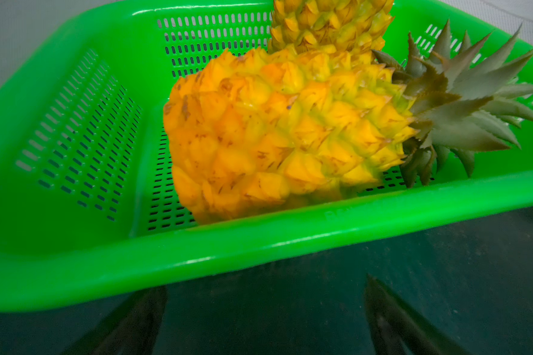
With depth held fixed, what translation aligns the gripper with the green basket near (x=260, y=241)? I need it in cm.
0.1cm to the left, then 3.3cm up
